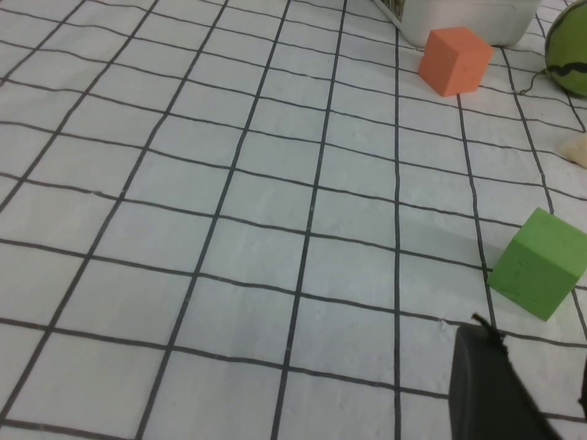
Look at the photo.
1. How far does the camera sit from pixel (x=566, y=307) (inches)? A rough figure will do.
About 11 in.
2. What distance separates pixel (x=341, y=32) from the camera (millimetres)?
That's 462 mm.
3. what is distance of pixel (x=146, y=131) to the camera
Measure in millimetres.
Estimated at 330 mm.
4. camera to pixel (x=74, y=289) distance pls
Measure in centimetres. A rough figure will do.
About 25 cm from the camera.
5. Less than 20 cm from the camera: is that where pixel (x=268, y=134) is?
Nope.
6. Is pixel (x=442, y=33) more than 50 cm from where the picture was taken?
Nope.
